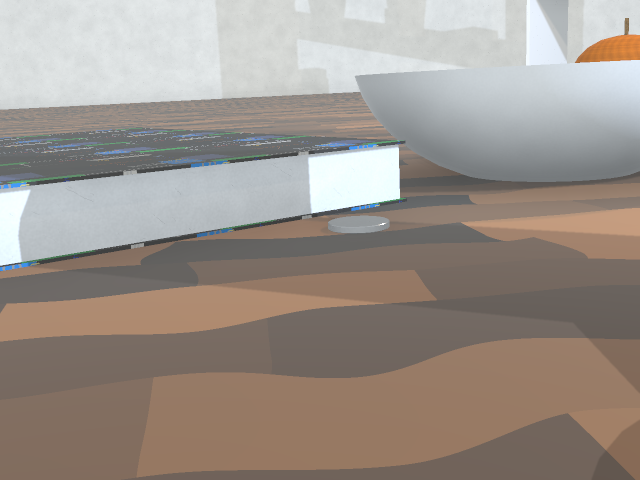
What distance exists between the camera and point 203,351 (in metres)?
0.12

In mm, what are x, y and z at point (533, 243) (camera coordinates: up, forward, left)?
(-1, 189, -54)

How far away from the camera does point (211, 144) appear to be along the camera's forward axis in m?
0.28

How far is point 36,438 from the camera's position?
94mm

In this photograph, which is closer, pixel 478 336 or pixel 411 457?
pixel 411 457

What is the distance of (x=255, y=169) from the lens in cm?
22.7

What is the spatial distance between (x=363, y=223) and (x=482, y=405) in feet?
0.40

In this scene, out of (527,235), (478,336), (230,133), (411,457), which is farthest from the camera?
(230,133)

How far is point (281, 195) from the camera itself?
23.4 centimetres

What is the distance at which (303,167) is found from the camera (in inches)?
9.36

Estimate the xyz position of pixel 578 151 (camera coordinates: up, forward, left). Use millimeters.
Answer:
(32, 265, -92)

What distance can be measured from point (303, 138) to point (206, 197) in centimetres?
8.3

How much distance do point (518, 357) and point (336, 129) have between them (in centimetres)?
59.3

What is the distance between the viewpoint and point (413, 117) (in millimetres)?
283

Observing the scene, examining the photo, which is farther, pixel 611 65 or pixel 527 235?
pixel 611 65

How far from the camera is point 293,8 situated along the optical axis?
3185 millimetres

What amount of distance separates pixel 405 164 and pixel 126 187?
20.1 cm
